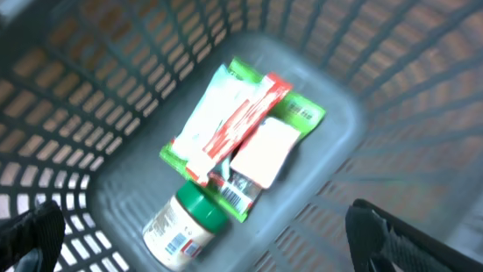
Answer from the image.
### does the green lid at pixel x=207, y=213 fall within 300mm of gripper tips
yes

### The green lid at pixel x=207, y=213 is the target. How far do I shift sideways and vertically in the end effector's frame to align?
right by 1mm and down by 161mm

